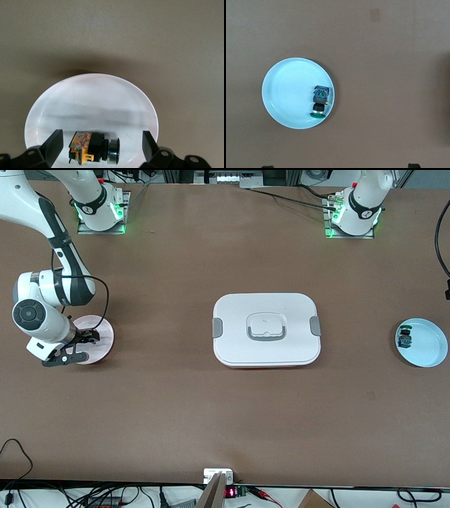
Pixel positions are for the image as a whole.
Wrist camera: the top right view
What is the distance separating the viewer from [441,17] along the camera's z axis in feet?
1.72

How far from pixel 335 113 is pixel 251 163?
0.904 feet

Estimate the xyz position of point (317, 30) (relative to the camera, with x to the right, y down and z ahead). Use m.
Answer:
(-0.050, -0.133, 0.561)

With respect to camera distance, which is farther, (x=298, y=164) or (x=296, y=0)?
(x=298, y=164)

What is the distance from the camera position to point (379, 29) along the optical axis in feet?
1.79

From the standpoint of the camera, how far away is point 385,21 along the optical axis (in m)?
0.54

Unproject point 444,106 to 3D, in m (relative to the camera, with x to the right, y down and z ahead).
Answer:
(0.273, 0.059, 0.557)

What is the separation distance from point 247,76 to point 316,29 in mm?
219

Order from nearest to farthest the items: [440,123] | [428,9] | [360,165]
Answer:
[428,9], [440,123], [360,165]

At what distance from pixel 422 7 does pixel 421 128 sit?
0.30 meters

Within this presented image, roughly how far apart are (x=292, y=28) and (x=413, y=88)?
33.9cm

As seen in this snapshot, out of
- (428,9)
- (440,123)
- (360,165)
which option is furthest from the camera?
(360,165)

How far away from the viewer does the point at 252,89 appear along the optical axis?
0.60 meters

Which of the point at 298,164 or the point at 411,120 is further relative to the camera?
the point at 298,164

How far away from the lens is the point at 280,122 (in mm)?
591

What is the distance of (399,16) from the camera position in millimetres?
534

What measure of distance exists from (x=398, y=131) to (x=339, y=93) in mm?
184

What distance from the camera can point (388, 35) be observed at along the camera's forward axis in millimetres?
544

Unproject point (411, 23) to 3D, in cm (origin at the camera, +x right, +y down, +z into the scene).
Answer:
(17.9, -14.8, 53.4)

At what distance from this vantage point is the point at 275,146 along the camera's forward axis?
0.62 m

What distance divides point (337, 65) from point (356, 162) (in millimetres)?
267

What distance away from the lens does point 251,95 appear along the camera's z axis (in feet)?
1.99

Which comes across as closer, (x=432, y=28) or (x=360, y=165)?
(x=432, y=28)
